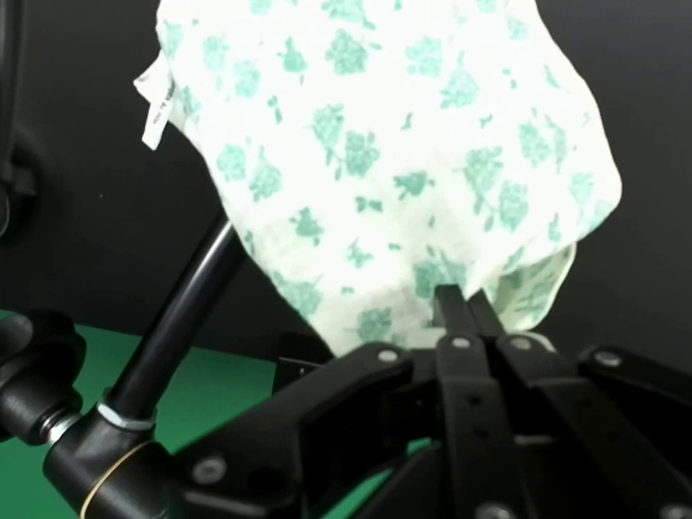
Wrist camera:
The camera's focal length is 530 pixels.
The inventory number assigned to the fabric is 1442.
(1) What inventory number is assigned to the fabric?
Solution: It is 1442.
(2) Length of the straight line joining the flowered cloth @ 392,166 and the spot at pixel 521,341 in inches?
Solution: about 2.5 inches
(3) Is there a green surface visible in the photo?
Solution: Yes, a green surface is visible.
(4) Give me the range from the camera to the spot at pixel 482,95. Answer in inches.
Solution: about 6.1 inches
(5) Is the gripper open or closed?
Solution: It appears closed.
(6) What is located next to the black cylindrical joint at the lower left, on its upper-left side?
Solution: A black knob is next to the joint.
